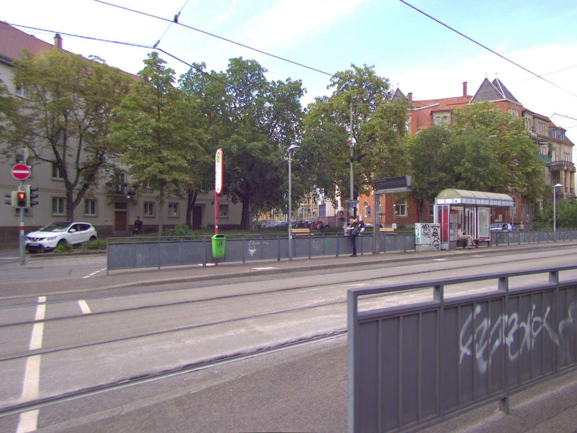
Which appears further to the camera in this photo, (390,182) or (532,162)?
(532,162)

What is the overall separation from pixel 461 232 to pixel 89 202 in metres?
31.9

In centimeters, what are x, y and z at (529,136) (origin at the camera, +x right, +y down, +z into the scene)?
(3367, -1071, 5072)

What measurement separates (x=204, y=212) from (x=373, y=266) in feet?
115

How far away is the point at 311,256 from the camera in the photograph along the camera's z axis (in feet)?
43.6

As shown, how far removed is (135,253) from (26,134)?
26.1 m

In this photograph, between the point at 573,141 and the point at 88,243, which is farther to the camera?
the point at 573,141

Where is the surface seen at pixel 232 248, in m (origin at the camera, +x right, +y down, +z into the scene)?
(-1.90, 1.05, 11.89)

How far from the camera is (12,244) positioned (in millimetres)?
21649

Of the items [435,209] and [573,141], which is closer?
[435,209]

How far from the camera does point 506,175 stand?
40.8 m

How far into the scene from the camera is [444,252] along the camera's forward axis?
15.4m

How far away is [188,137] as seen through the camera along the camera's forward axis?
21184mm

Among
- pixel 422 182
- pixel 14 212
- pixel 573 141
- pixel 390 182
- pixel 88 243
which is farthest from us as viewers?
pixel 573 141

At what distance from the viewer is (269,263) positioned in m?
10.7

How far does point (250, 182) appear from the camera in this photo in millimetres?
26783

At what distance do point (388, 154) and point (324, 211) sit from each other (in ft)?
155

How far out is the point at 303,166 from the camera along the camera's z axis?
27.4 metres

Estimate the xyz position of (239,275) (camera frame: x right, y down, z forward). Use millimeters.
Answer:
(-1307, 1491, 9372)

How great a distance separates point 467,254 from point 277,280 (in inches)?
394

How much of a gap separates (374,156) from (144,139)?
18239mm

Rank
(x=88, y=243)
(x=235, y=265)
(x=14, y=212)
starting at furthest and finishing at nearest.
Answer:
(x=14, y=212) > (x=88, y=243) > (x=235, y=265)

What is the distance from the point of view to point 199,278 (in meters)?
8.84
